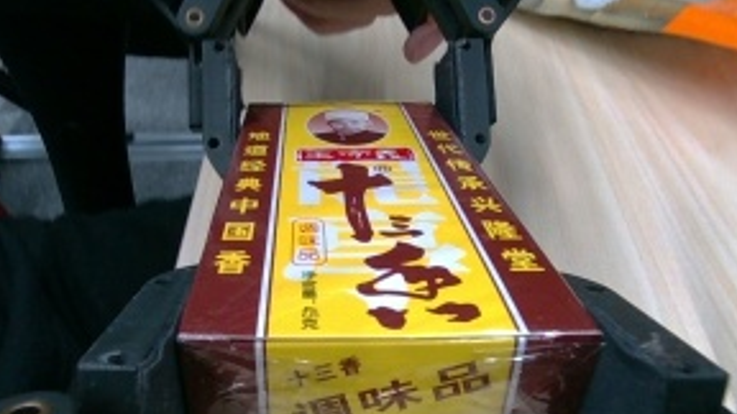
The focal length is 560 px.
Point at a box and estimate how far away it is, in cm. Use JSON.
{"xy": [387, 333], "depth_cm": 7.3}
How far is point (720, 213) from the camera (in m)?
0.228
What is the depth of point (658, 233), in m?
0.225
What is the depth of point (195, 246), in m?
0.236
